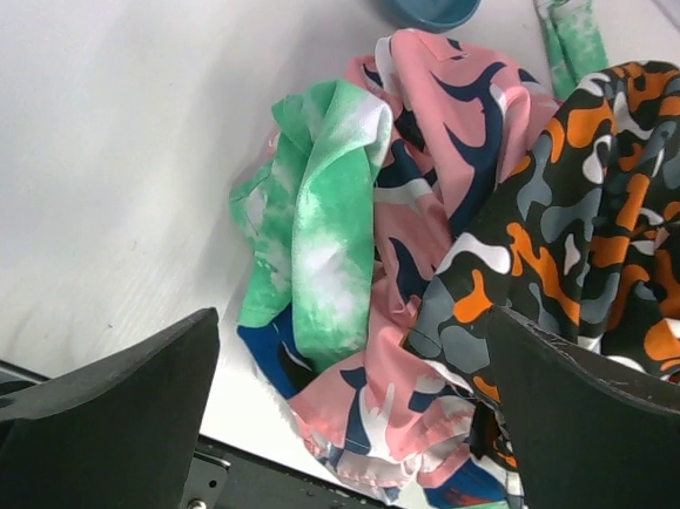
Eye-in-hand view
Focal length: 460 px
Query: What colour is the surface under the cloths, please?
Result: White or pale grey
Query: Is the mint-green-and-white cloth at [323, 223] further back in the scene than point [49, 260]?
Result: Nope.
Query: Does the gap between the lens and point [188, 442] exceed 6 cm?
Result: Yep.
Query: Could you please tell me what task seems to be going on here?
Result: The gripper seems to be picking up or sorting a pile of patterned cloths.
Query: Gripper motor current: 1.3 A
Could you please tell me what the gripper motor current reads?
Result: The gripper motor current reads 1.3 A.
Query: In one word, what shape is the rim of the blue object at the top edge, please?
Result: Round
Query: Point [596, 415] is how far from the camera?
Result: 7.9 cm.
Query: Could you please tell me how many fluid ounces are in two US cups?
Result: There are 16 US fluid ounces in two US cups.
